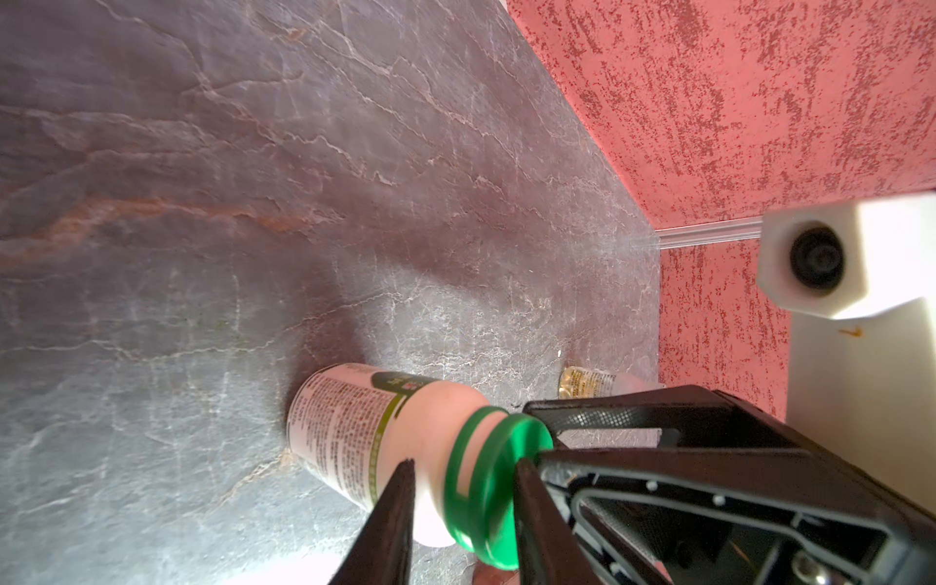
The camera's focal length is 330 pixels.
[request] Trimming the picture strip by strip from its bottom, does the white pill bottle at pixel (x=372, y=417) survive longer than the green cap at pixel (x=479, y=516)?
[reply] yes
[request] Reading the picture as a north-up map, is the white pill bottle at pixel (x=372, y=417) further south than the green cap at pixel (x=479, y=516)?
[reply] no
